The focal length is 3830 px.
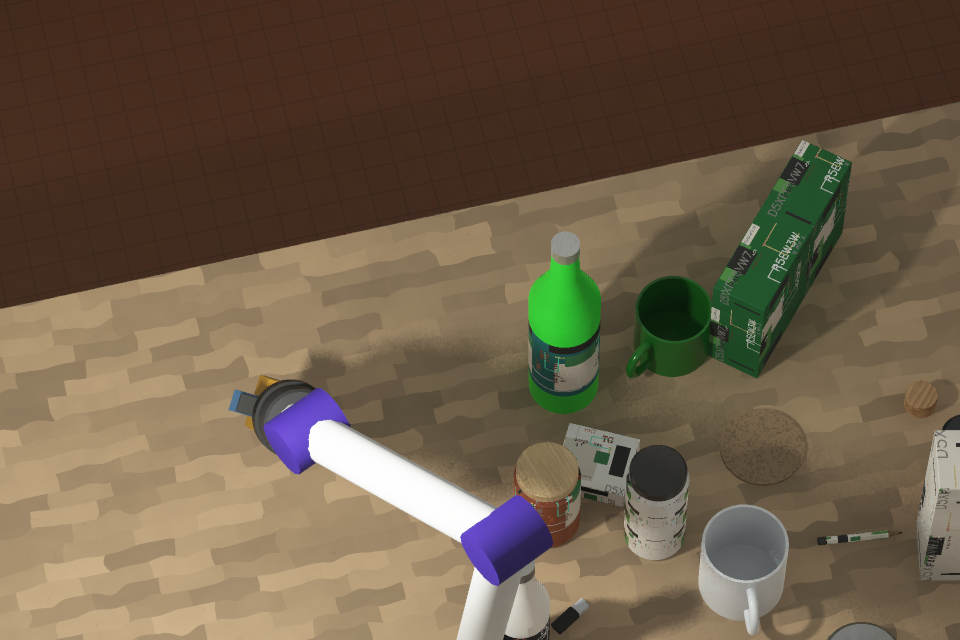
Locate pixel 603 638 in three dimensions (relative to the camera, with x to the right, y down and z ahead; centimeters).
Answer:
(13.0, 33.4, 401.8)

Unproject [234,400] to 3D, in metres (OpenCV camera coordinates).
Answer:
(-0.246, 0.081, 3.832)

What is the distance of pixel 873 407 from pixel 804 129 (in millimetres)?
1294

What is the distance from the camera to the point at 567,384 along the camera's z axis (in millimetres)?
4088

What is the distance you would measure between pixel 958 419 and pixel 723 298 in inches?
11.03

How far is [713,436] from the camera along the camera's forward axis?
4132mm

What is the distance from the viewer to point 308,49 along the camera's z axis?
546.3 centimetres

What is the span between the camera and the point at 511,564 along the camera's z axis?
11.489ft

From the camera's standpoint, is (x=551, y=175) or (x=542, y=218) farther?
(x=551, y=175)

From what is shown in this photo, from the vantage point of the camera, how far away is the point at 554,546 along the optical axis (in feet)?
13.33

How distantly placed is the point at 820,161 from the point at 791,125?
1278 millimetres

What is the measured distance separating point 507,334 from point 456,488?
2.142 ft

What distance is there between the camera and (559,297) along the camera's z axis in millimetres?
3959

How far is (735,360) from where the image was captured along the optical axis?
415.5cm

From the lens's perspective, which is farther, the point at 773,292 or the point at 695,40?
the point at 695,40

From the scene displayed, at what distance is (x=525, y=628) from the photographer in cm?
387.3

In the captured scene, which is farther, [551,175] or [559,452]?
[551,175]
